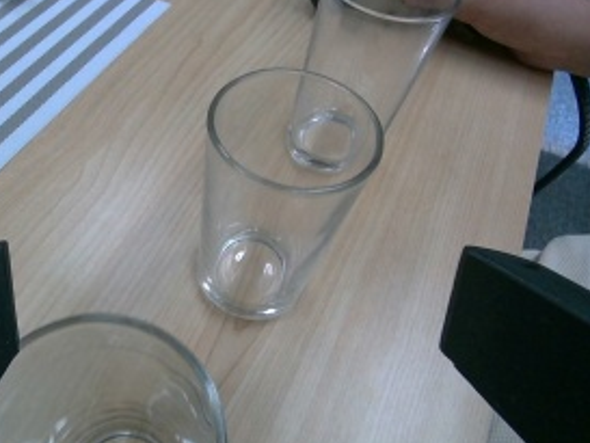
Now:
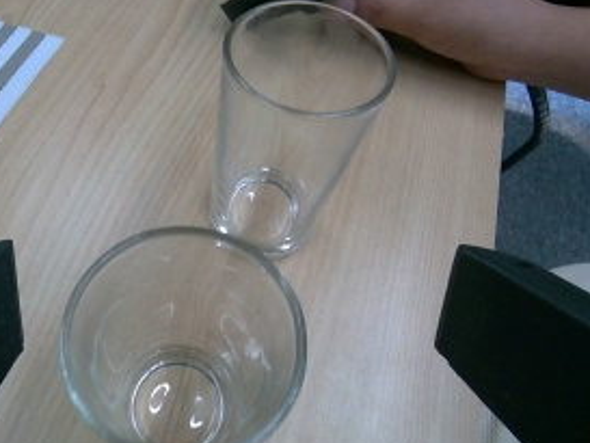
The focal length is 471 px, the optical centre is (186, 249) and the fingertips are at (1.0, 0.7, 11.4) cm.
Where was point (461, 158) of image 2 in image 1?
[503, 141]
